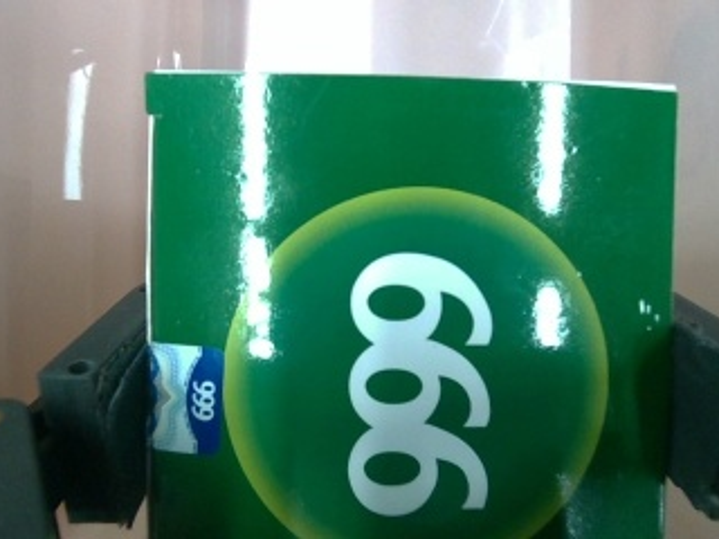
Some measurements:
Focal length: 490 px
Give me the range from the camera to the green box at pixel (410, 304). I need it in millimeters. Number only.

71

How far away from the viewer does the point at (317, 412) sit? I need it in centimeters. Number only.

7.1

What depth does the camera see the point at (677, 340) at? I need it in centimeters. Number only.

7.3

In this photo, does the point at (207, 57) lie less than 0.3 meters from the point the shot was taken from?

yes

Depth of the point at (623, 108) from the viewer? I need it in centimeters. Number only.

7.1

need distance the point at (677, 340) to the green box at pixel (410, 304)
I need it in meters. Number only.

0.040

